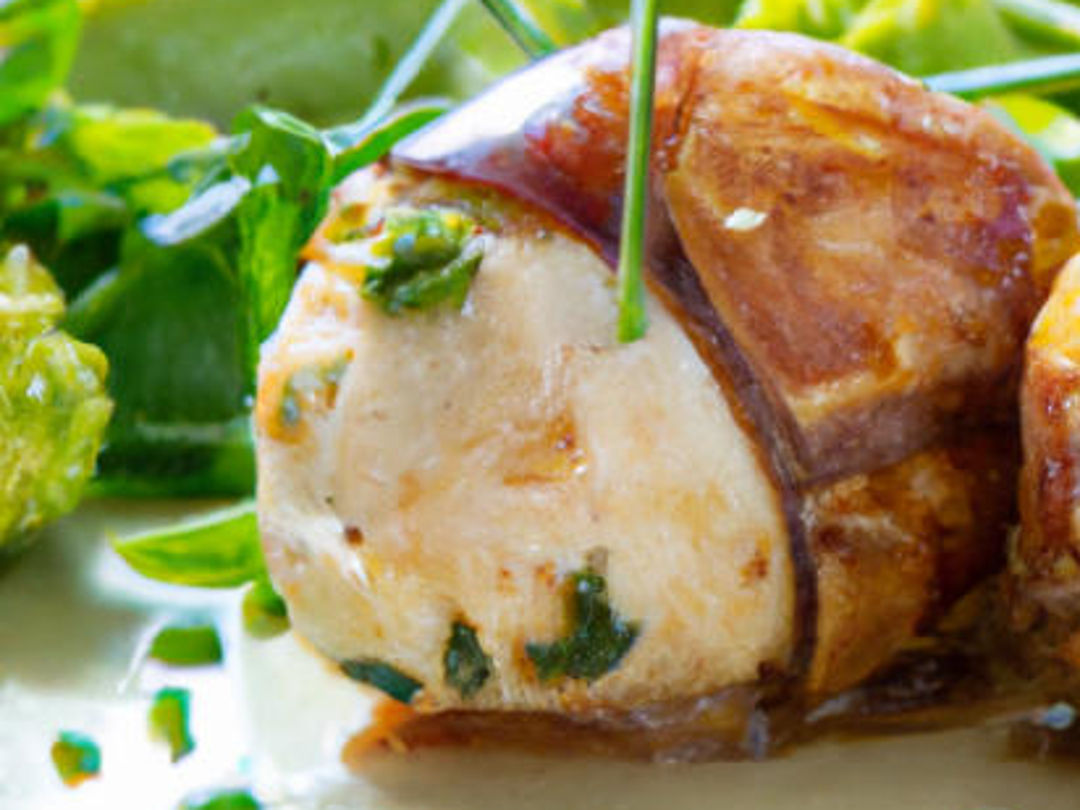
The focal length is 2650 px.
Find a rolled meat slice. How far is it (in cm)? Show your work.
Location: (682, 433)
Endpoints: (273, 575), (1068, 197)
Span in the image = sqrt((1068 - 273)^2 + (575 - 197)^2) = 880 px
Physical span ≈ 6.5 cm
Distance = focal length * physical span / span in the image = 2650 * 6.5 / 880 = 19.6 cm
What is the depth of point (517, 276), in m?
0.195
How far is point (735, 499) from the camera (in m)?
0.195
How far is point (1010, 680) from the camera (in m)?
0.213
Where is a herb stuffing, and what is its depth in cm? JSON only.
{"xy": [585, 635], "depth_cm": 19.4}
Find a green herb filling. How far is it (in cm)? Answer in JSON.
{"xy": [423, 260], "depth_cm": 19.5}
